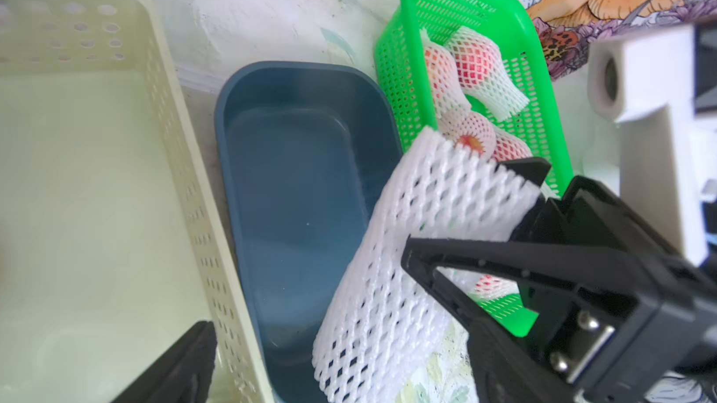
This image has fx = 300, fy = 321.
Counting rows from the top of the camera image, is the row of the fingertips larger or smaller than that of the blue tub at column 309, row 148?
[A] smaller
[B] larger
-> [B]
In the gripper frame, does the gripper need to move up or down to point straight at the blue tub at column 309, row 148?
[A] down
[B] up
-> [A]
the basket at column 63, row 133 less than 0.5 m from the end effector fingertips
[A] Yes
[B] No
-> [A]
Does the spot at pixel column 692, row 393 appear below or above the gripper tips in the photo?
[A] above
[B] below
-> [B]
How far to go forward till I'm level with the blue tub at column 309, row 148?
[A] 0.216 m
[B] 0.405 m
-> [A]
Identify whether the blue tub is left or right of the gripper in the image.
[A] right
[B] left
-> [B]
